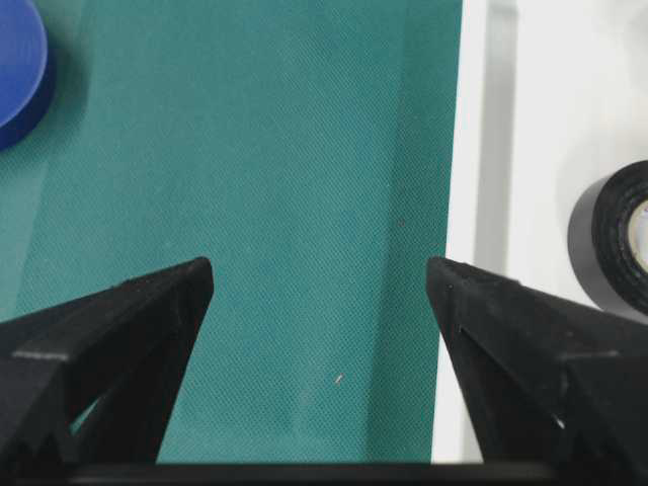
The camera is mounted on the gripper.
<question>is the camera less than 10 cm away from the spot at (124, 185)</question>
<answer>no</answer>
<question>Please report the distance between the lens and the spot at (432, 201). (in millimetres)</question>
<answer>The camera sees the spot at (432, 201) at a depth of 284 mm.</answer>
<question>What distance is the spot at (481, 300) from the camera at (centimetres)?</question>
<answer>The camera sees the spot at (481, 300) at a depth of 11.7 cm.</answer>
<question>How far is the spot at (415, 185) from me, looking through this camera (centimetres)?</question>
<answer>From the viewpoint of this photo, the spot at (415, 185) is 28.4 cm away.</answer>
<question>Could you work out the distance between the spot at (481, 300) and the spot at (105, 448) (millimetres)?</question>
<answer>The 3D distance between the spot at (481, 300) and the spot at (105, 448) comes to 72 mm.</answer>
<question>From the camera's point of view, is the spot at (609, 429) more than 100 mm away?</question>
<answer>no</answer>
